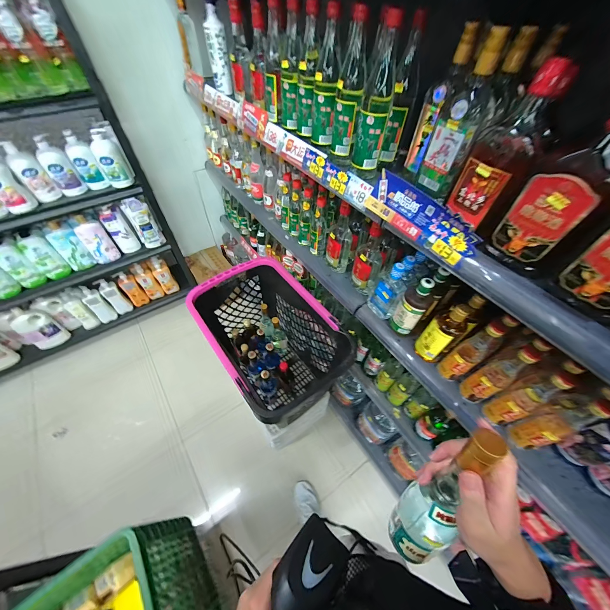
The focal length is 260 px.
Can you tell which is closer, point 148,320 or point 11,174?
point 11,174

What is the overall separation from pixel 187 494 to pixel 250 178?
1436 mm

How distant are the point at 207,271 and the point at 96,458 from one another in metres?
1.16

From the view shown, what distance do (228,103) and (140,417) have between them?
1746mm

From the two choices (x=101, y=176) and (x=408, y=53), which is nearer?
(x=408, y=53)

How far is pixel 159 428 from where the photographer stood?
1.66 metres

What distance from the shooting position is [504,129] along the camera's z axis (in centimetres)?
35.8

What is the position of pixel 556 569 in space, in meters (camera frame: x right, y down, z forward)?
(0.589, 0.619, 0.600)

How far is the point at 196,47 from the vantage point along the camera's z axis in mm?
1000

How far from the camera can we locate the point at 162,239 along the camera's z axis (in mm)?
1414

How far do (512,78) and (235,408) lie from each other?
138.7 centimetres

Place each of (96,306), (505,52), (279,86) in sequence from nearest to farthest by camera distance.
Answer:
(505,52) < (279,86) < (96,306)

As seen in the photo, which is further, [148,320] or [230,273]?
[148,320]

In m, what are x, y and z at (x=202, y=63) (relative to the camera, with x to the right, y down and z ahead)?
(-0.413, -0.969, 1.031)

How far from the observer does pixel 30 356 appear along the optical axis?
1492 mm

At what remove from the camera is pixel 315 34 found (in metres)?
0.55

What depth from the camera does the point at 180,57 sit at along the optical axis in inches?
42.93

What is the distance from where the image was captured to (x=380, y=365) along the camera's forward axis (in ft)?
2.93

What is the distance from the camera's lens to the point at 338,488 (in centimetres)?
117.7

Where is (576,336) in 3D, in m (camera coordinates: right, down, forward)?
(0.385, 0.044, 0.363)

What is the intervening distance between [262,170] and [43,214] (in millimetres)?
970

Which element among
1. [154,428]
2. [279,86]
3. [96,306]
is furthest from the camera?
[154,428]

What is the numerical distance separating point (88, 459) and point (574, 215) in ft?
6.53
